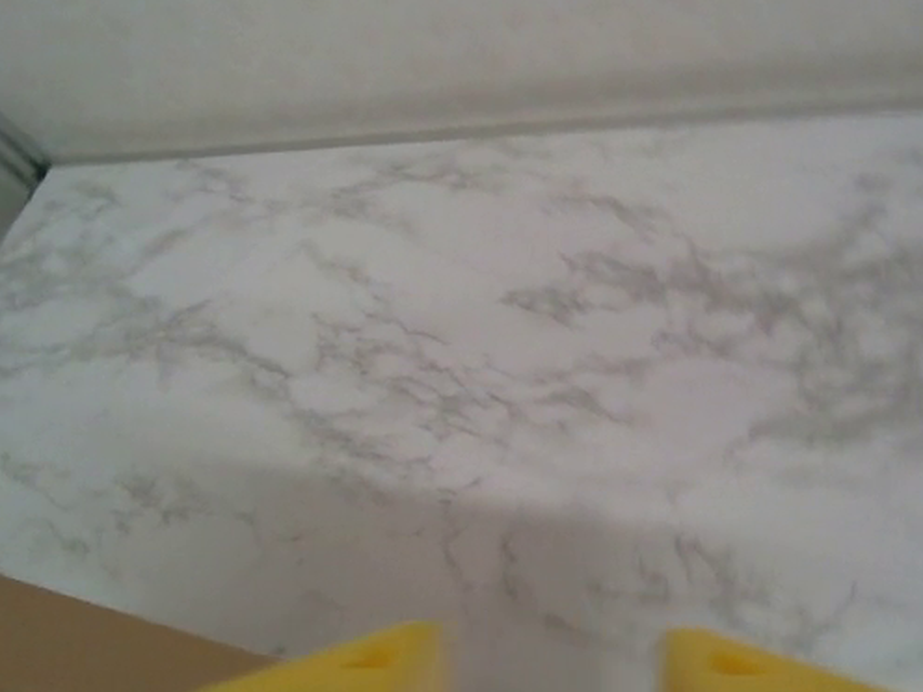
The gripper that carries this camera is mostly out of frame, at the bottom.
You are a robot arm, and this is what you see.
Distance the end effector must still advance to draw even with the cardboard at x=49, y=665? 0.127 m
